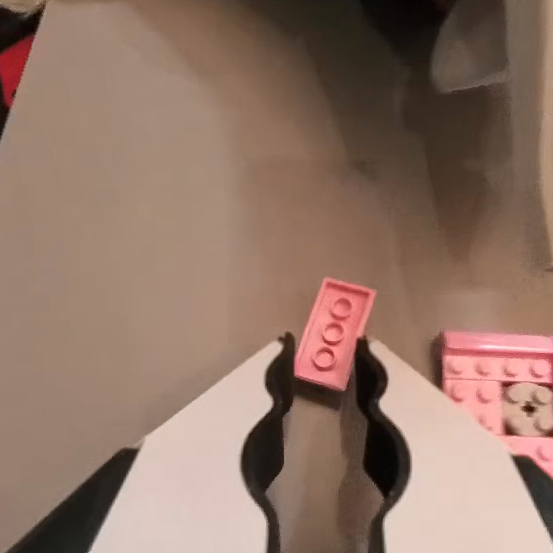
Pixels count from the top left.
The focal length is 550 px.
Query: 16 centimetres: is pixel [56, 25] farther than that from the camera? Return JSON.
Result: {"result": true}
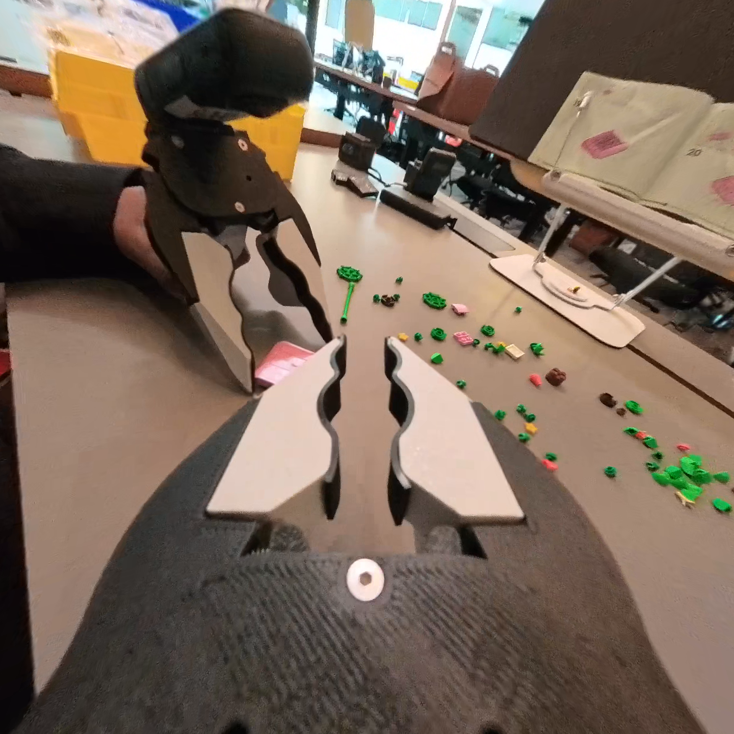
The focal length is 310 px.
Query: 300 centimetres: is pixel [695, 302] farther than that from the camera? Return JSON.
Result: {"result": false}
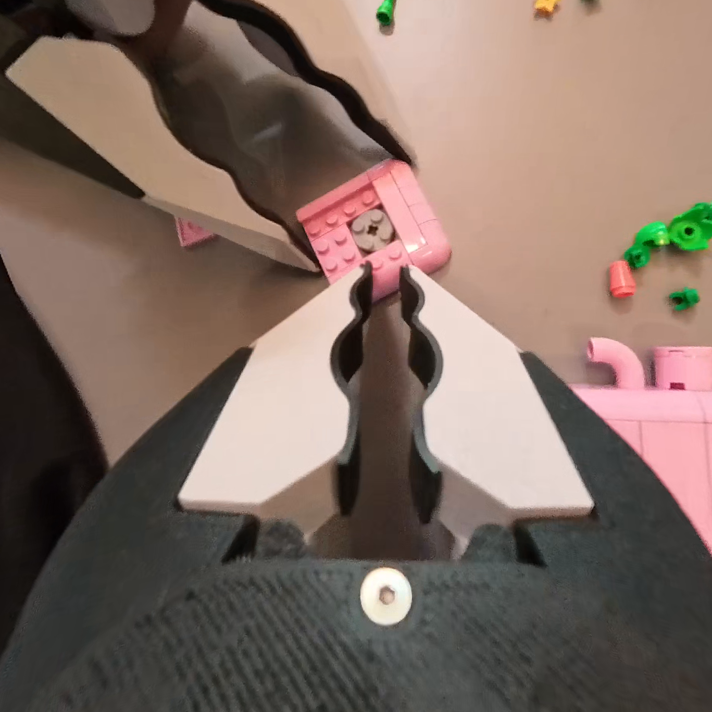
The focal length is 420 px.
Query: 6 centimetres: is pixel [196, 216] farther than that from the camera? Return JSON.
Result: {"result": true}
